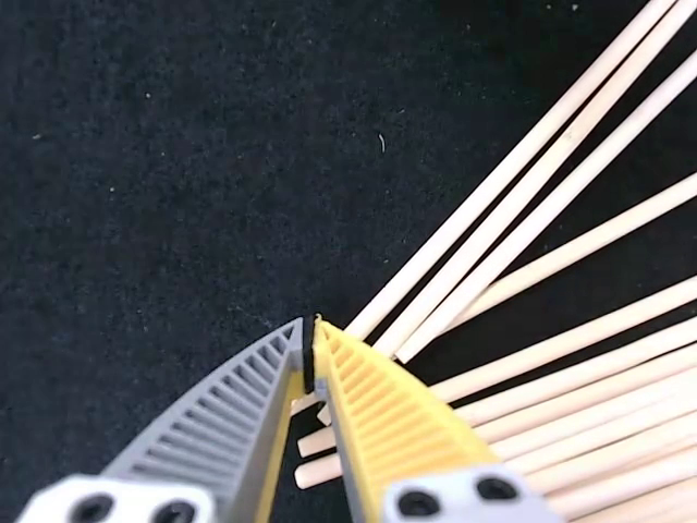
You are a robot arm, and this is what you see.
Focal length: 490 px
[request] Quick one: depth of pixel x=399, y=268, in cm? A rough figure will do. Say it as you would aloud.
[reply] fourteen centimetres
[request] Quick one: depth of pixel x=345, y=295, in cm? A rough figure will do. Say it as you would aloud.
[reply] fourteen centimetres
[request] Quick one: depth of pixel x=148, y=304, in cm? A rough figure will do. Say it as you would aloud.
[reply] thirteen centimetres
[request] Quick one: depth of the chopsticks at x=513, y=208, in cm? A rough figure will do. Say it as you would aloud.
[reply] thirteen centimetres
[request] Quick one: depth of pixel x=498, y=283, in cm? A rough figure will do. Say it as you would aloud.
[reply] fourteen centimetres
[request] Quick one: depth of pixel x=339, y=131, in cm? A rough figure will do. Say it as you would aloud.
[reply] fourteen centimetres
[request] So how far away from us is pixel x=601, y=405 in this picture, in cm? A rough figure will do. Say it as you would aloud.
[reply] thirteen centimetres
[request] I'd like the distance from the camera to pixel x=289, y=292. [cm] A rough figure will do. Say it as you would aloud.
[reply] thirteen centimetres
